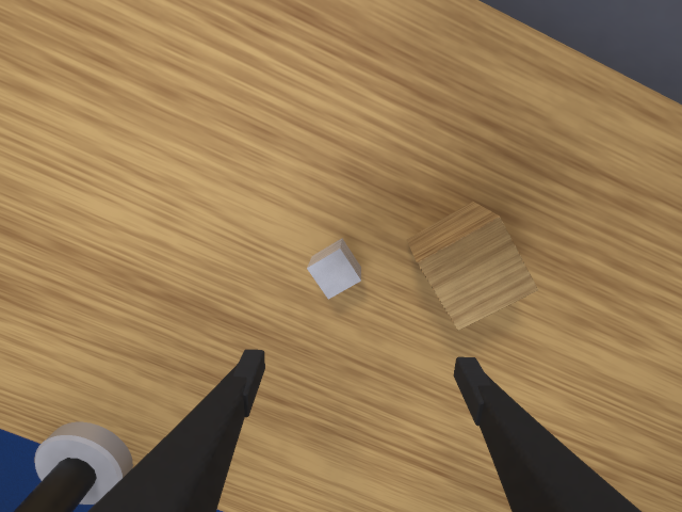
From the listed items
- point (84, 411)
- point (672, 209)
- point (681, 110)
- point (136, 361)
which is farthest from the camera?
point (84, 411)

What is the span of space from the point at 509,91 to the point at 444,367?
0.227m

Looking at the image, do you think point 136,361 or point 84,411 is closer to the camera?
point 136,361

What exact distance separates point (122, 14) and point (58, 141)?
10.8cm

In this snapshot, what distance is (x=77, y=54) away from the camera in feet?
0.850

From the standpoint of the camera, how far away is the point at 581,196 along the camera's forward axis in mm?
270

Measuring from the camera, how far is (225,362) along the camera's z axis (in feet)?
1.091

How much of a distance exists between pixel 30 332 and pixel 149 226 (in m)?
0.167

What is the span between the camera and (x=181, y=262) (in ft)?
0.999

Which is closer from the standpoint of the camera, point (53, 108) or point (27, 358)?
point (53, 108)

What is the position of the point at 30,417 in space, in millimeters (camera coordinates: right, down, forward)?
(-316, 164, 366)

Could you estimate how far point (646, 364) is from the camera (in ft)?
1.014

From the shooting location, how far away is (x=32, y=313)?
1.076ft

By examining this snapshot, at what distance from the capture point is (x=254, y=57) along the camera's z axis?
25.3 centimetres

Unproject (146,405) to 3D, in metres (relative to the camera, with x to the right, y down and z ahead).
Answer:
(-0.191, 0.147, 0.353)

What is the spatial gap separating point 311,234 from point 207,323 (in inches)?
5.01

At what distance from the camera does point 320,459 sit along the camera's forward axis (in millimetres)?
362
